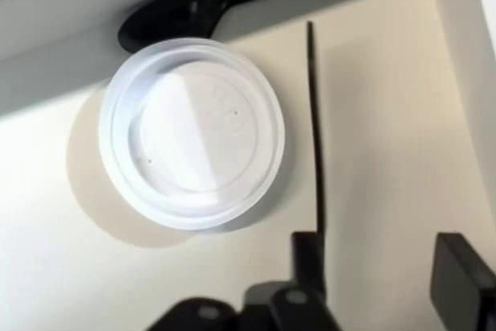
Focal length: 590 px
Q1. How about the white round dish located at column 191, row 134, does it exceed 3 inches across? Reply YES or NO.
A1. YES

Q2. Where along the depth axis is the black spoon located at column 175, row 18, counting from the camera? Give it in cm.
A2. 28.4 centimetres

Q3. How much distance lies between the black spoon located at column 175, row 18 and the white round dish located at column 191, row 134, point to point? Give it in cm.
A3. 5.7 centimetres

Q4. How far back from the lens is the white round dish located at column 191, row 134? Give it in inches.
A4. 11.8 inches

